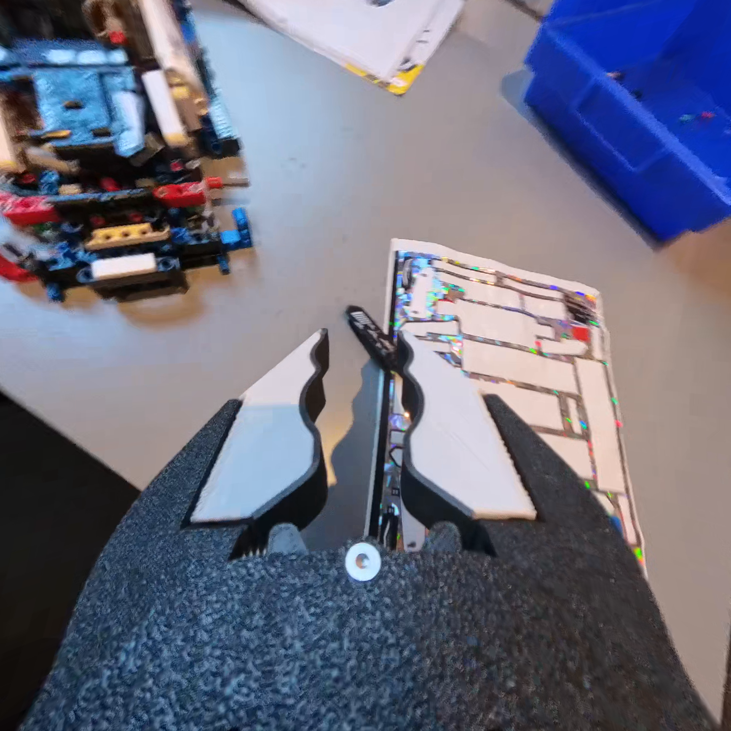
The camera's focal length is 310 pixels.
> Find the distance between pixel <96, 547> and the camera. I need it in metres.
0.196 metres
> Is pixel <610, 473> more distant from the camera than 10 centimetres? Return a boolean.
true
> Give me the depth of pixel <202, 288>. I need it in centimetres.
17.4 centimetres
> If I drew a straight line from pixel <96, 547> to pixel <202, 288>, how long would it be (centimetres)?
18.0 centimetres
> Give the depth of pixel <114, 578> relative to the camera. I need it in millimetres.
53 millimetres
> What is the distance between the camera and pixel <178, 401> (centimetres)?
15.3 centimetres
